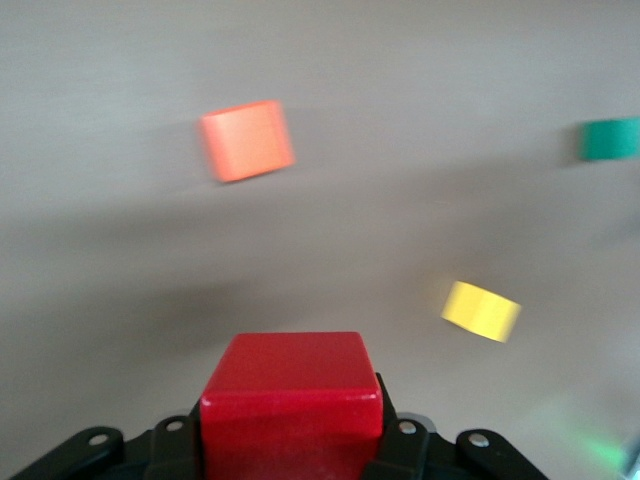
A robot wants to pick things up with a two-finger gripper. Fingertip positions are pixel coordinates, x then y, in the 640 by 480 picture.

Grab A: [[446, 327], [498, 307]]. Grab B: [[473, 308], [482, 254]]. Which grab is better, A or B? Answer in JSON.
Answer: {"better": "A", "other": "finger_hits_object"}

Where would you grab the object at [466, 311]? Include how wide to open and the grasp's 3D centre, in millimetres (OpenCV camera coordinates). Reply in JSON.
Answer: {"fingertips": [[450, 328], [497, 292]], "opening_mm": 79, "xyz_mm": [181, 78, 463]}

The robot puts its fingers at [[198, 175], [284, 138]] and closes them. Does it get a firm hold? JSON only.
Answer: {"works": true}

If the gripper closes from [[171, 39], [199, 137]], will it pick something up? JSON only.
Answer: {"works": false, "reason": "finger_hits_object"}

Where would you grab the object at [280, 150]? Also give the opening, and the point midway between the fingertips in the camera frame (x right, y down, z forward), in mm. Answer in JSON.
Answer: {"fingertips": [[227, 86], [250, 195]], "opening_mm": 87, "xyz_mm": [-69, -83, 318]}

